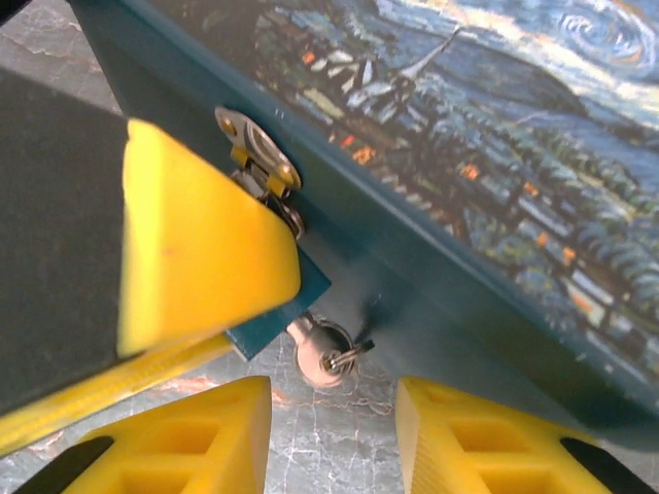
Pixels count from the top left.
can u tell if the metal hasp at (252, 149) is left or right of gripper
Pretty sure it's left.

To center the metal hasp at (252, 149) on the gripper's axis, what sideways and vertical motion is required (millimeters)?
It's 17 mm left and 54 mm up in the gripper's frame.

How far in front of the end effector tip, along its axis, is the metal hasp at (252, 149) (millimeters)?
About 14 mm.

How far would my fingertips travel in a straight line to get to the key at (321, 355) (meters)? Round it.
0.01 m from the fingertips.

